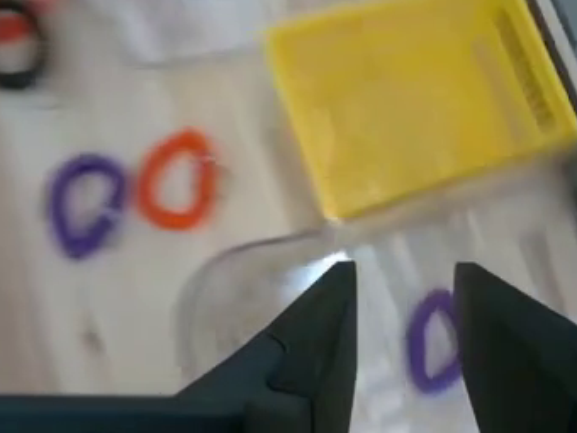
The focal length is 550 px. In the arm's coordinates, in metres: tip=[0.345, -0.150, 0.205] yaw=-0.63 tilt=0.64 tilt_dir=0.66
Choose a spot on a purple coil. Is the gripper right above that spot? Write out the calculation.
Purple coil: pixel (433, 340)
Where the gripper would land: (297, 310)
Error right in the picture ~ 0.080 m
Error up in the picture ~ -0.017 m
Picture right, in the arm's axes = (cos(yaw), sin(yaw)) = (cos(-0.63), sin(-0.63)) = (0.808, -0.589)
Picture up, in the arm's axes = (-sin(yaw), cos(yaw)) = (0.589, 0.808)
Move = error right * picture right + error up * picture up = 0.080 * (0.808, -0.589) + (-0.017) * (0.589, 0.808) = (0.055, -0.061) m
Target = tip + move = (0.345, -0.150) + (0.055, -0.061) = (0.400, -0.211) m
Length of the move = sqrt(0.055**2 + (-0.061)**2) = 0.082 m
Lined up (within 0.02 m)? 0.082 >= 0.02, so no
